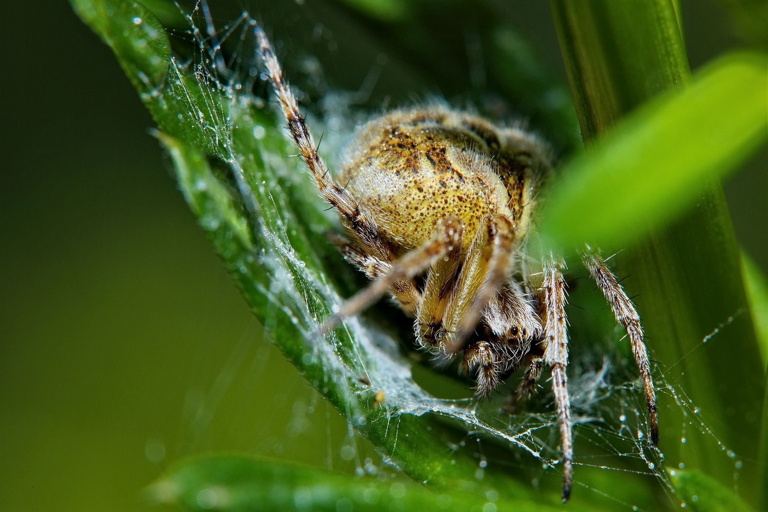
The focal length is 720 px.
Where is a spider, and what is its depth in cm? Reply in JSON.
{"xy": [459, 244], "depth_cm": 2.2}
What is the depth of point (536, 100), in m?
0.022
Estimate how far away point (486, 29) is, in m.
0.022
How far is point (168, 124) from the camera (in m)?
0.018
